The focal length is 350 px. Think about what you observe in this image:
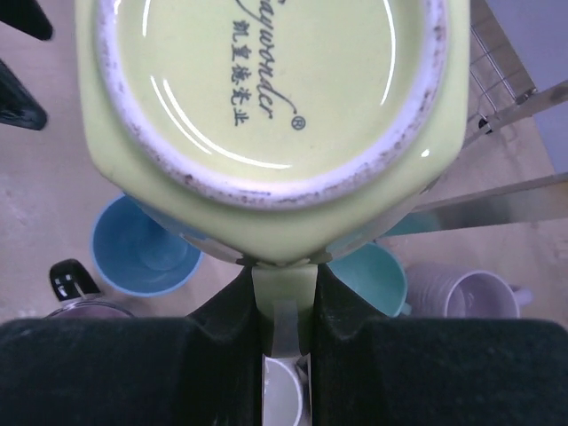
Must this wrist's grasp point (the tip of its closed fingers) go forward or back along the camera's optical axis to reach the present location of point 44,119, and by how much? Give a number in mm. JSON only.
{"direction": "forward", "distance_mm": 55}

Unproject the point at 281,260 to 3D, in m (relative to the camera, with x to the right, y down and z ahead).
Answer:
(-0.002, 0.009, 0.078)

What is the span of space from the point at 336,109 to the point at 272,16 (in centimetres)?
2.2

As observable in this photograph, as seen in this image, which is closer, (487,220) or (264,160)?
(264,160)

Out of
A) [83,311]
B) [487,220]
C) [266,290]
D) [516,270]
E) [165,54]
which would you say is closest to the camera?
[165,54]

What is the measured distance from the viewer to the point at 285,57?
68mm

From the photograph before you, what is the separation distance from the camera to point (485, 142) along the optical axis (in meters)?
0.469

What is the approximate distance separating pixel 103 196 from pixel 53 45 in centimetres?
15.9

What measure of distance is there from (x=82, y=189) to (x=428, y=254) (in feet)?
1.276

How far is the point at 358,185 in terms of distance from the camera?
7.0cm

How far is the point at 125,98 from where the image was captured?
0.065 metres

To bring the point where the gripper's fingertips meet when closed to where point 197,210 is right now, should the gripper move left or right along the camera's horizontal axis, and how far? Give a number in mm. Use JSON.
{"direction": "left", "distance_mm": 18}

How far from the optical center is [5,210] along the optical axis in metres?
0.316

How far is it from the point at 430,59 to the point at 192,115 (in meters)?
0.048

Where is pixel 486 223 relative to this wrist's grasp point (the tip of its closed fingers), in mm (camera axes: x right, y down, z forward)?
(118, -13, 57)

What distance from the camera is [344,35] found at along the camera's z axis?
6.7cm

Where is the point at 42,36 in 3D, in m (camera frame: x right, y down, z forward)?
(-0.181, -0.132, 0.251)

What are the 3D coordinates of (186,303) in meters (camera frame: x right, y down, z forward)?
(-0.103, 0.086, 0.348)

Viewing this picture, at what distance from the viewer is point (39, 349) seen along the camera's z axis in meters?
0.033

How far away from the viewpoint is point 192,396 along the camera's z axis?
40 millimetres

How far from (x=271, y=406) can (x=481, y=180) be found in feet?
1.246

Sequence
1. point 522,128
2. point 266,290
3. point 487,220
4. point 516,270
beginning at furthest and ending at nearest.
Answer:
point 522,128 → point 516,270 → point 487,220 → point 266,290

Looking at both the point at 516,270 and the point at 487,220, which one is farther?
the point at 516,270

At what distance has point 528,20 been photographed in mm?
462

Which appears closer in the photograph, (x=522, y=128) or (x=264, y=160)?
(x=264, y=160)

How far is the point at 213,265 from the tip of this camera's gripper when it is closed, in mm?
226
